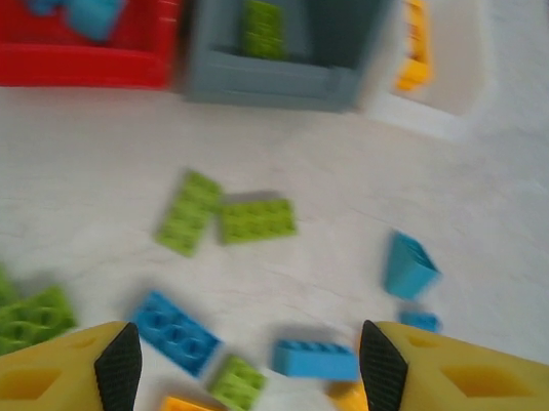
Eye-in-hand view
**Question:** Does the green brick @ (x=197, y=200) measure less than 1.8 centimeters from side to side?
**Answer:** No.

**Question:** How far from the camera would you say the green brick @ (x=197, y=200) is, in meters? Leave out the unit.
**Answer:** 0.319

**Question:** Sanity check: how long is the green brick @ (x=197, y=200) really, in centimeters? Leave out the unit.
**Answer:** 6.4

